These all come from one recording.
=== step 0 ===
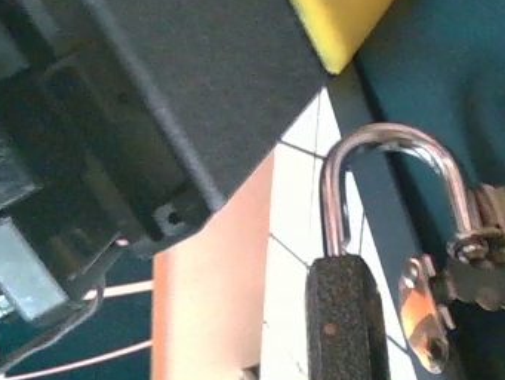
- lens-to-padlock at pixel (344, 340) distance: 82 mm.
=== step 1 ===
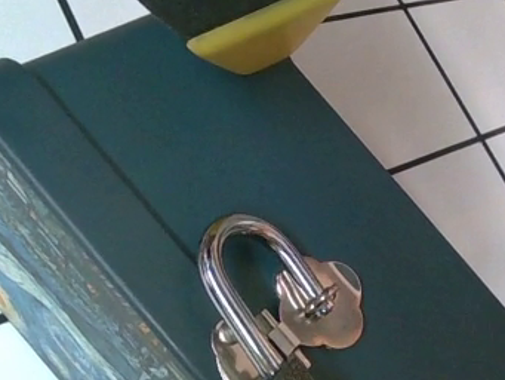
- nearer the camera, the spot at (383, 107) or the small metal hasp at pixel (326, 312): The small metal hasp at pixel (326, 312).
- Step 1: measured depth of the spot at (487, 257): 308 mm.
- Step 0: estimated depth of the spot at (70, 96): 121 mm.
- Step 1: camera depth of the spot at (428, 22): 371 mm.
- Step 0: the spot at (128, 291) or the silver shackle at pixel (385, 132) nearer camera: The silver shackle at pixel (385, 132).
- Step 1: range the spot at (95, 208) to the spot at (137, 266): 15 mm.
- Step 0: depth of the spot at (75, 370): 677 mm.
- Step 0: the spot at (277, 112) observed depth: 113 mm.
